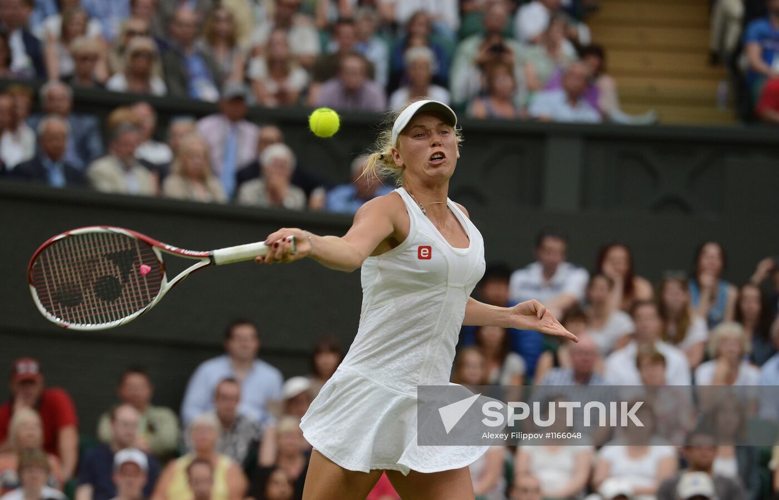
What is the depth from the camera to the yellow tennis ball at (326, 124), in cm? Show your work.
Edge pixels: (308, 122), (340, 122)
Actual span across the line of sight: about 12.3 cm
Span in pixels = 340 - 308 = 32 px
Focal length: about 2510 px
Depth = focal length * actual span / span in pixels = 2510 * 12.3 / 32 = 964.8 cm
